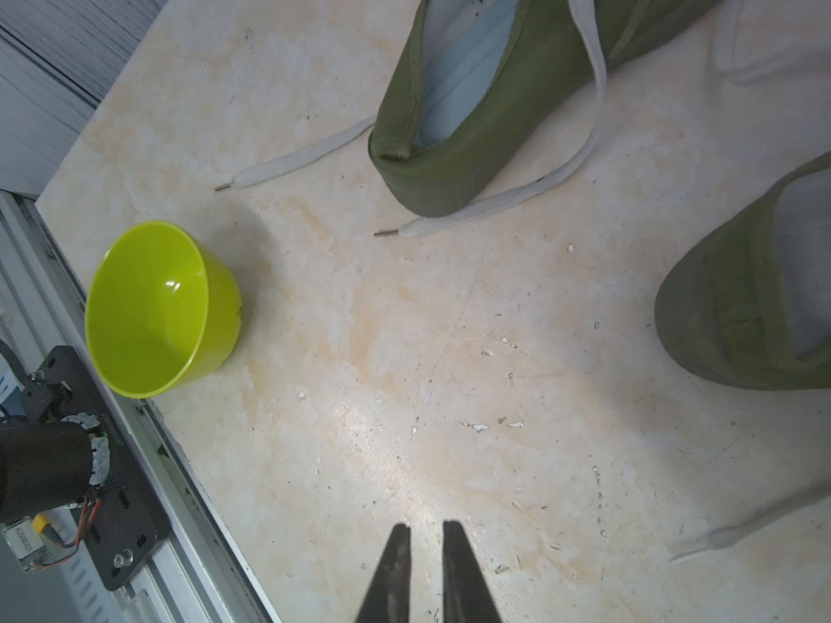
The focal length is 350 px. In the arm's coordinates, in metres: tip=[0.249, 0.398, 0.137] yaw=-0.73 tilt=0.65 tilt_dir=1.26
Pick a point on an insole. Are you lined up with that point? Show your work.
Insole: at (830, 236)
Spot straight below the gripper: (489, 442)
Offset right in the image ≈ 0.161 m
Offset up in the image ≈ 0.099 m
Image right, in the arm's axes = (cos(yaw), sin(yaw)) = (cos(-0.73), sin(-0.73)) = (0.745, -0.667)
Image up, in the arm's axes = (-sin(yaw), cos(yaw)) = (0.667, 0.745)
Move = offset right * image right + offset up * image up = 0.161 * (0.745, -0.667) + 0.099 * (0.667, 0.745) = (0.186, -0.034) m
New position = tip + move = (0.249, 0.398) + (0.186, -0.034) = (0.435, 0.364) m
Length of the move = sqrt(0.186^2 + (-0.034)^2) = 0.189 m
Lined up (within 0.02 m)? 0.189 >= 0.02, so no
